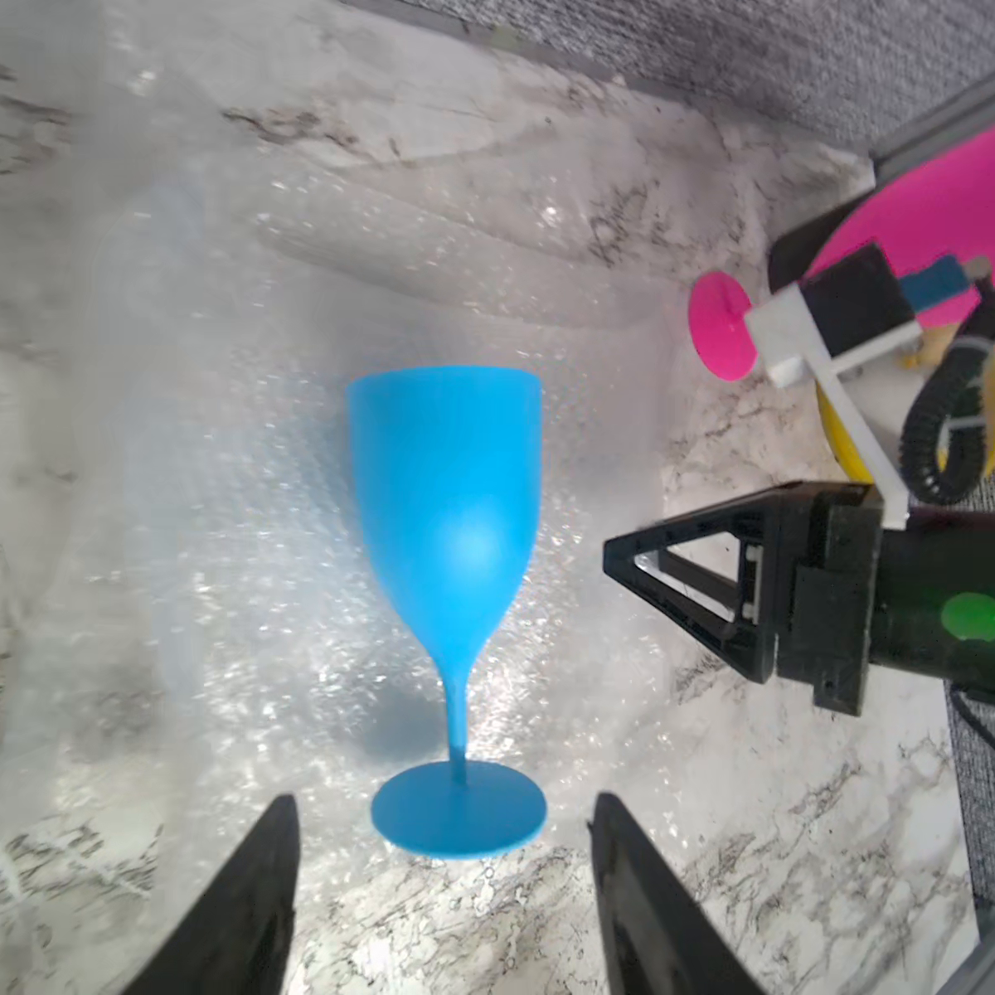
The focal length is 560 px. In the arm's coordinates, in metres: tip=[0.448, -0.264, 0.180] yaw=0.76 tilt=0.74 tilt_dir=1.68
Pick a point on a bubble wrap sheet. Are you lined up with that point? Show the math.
Bubble wrap sheet: pixel (225, 675)
Spot straight below the gripper: (248, 669)
Offset right in the picture: about -0.009 m
Offset up in the picture: about -0.001 m
Picture right, in the arm's axes = (cos(yaw), sin(yaw)) = (cos(0.76), sin(0.76)) = (0.725, 0.689)
Picture up, in the arm's axes = (-sin(yaw), cos(yaw)) = (-0.689, 0.725)
Move = offset right * picture right + offset up * picture up = -0.009 * (0.725, 0.689) + (-0.001) * (-0.689, 0.725) = (-0.006, -0.007) m
Target = tip + move = (0.448, -0.264) + (-0.006, -0.007) = (0.442, -0.271) m
Length of the move = sqrt((-0.006)^2 + (-0.007)^2) = 0.009 m
Lined up (within 0.02 m)? 0.009 < 0.02, so yes
